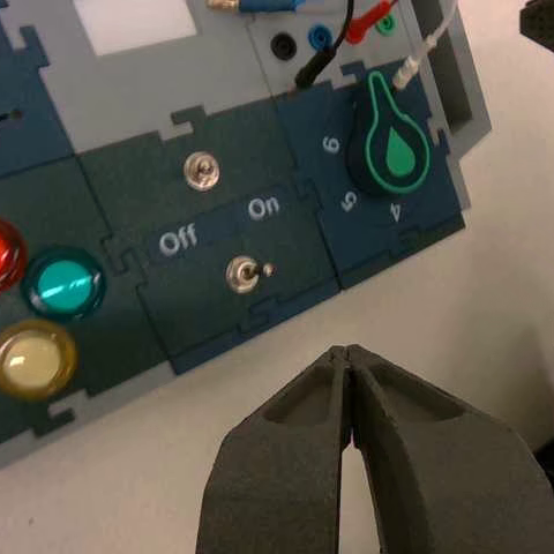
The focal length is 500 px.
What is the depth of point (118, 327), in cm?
22.2
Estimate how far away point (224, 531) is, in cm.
6.8
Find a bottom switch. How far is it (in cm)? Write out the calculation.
Position in the image: (242, 274)
Edges: (242, 294), (253, 258)
Span in pixels = sqrt((253 - 242)^2 + (294 - 258)^2) = 38 px
Actual span: about 1.8 cm
Depth = focal length * actual span / span in pixels = 500 * 1.8 / 38 = 23.7 cm
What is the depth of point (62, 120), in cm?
21.0
